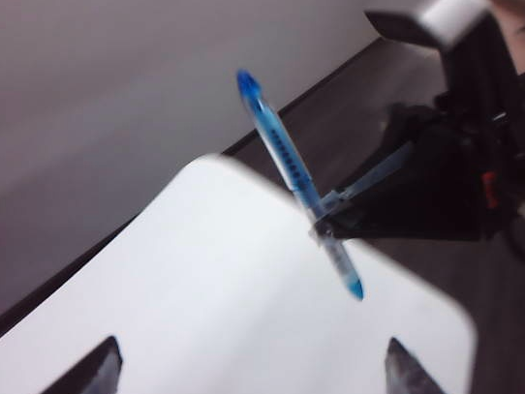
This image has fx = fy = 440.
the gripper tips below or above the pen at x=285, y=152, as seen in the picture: below
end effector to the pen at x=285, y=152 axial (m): 0.120
